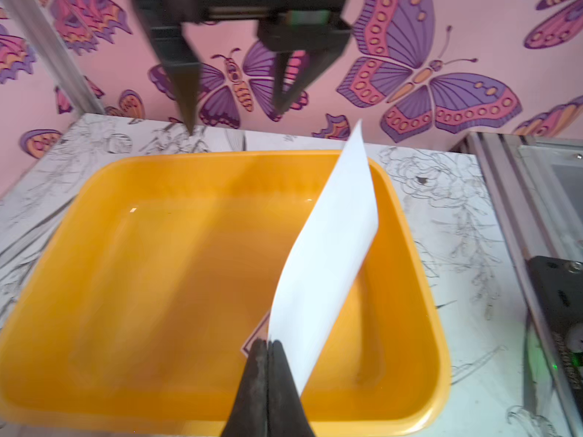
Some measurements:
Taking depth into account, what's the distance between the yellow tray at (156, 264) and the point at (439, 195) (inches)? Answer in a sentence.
The distance is about 15.2 inches.
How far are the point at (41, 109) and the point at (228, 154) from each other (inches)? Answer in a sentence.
The distance is about 16.4 inches.
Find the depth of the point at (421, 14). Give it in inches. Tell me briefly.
Approximately 12.6 inches.
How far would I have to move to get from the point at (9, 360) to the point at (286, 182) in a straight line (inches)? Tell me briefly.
Around 11.9 inches, point to point.
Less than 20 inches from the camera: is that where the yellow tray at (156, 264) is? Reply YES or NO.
YES
